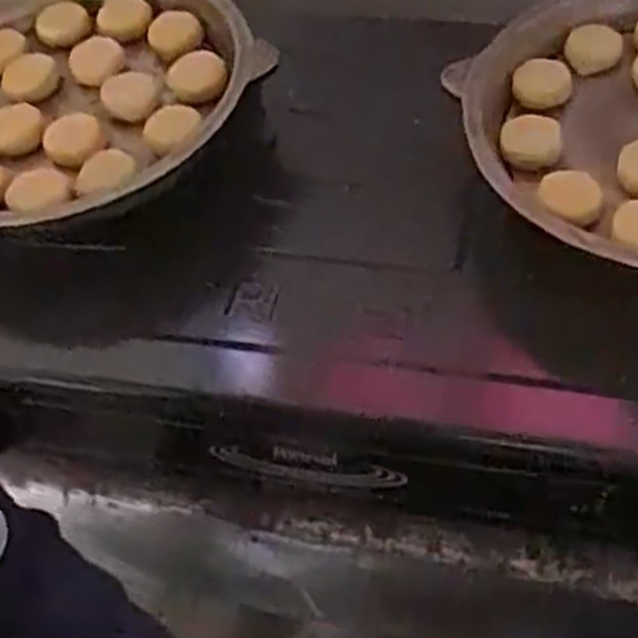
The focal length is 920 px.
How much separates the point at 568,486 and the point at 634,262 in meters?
0.138

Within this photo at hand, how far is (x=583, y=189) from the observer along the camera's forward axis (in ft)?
1.731

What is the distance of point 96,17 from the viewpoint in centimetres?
72.6

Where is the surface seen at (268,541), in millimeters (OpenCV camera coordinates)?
(-33, 150, 639)

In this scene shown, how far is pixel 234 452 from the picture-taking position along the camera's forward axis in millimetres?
588

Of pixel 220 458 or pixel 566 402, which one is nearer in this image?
pixel 566 402

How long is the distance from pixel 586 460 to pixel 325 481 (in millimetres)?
164

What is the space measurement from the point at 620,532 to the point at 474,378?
0.411ft

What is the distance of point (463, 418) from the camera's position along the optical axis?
0.531 metres

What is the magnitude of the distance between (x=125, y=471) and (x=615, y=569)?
322mm

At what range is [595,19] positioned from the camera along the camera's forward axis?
621 mm

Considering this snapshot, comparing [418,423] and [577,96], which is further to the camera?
[577,96]

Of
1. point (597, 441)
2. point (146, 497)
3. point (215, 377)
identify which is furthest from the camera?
point (146, 497)

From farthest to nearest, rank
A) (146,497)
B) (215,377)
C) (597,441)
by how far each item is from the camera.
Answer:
1. (146,497)
2. (215,377)
3. (597,441)

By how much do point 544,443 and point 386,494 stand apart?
11.1 centimetres

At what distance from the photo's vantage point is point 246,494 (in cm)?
61.1

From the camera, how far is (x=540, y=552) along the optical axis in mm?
572

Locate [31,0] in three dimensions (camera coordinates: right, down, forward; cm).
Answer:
(-21.9, -24.3, 71.0)

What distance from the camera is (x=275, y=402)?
547 mm

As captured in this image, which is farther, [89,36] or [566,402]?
[89,36]

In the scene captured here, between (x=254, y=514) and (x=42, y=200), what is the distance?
24.8 centimetres

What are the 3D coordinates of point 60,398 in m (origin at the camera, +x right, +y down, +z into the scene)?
(-0.162, 0.050, 0.601)

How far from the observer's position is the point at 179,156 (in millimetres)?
607
